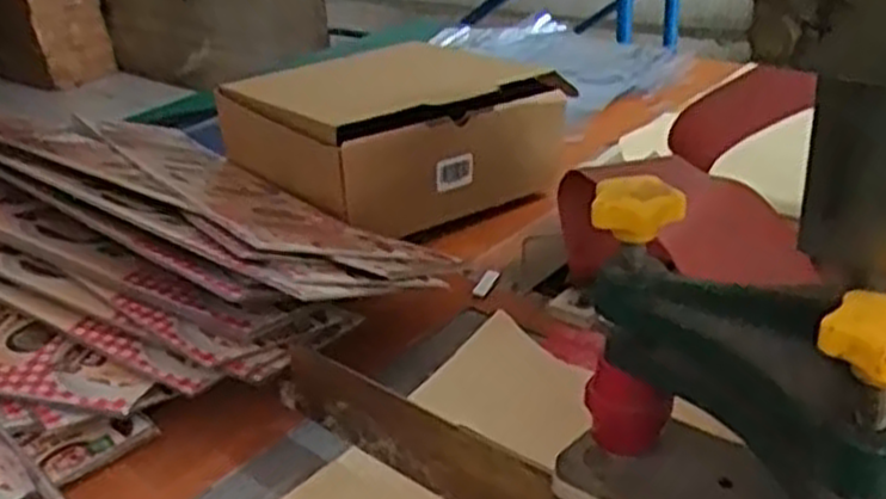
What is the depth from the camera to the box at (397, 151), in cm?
91.5
